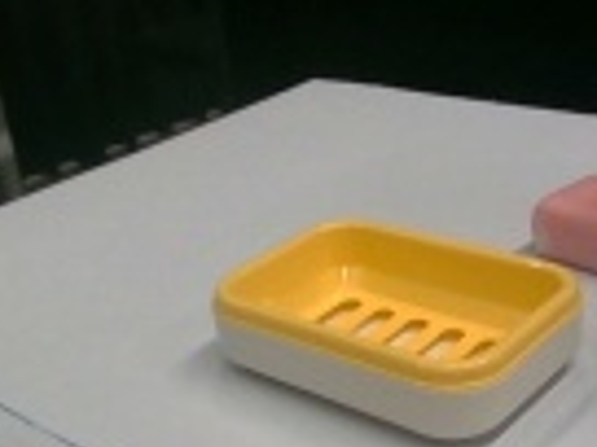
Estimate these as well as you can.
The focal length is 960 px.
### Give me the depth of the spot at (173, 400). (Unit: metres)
~0.378 m.

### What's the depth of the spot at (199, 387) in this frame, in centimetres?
~38.5 cm.

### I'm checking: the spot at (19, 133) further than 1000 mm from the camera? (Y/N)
Y.

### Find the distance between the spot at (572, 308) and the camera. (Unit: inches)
~13.9 in.

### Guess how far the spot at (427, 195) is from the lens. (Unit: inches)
~22.0 in.

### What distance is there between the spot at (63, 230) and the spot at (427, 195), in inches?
~8.4 in.

